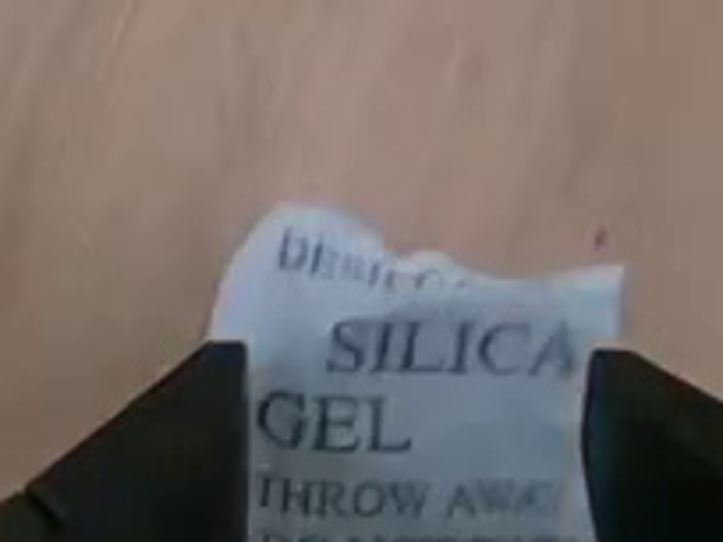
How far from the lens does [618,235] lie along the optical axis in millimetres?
128

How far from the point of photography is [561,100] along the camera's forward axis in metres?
0.13

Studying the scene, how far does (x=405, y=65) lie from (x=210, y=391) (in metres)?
0.05

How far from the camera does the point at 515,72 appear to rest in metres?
0.13

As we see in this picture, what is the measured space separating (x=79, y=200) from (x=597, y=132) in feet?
0.19

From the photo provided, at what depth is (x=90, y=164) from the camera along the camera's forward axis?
0.12 metres

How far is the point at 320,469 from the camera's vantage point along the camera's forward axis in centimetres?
11.8

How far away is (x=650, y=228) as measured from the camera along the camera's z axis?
0.13 metres

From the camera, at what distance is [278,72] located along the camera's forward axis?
0.399 feet

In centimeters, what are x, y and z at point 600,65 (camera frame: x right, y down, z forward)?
(2.7, -2.3, 12.9)

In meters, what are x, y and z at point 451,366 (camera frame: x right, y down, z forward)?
(0.009, 0.010, 0.120)

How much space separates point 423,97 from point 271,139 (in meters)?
0.02

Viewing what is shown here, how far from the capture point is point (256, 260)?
120 millimetres

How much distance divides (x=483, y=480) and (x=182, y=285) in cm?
3.7

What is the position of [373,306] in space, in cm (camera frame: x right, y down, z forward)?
(0.1, 0.3, 11.9)

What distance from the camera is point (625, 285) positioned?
128mm

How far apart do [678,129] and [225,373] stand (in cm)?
6.2
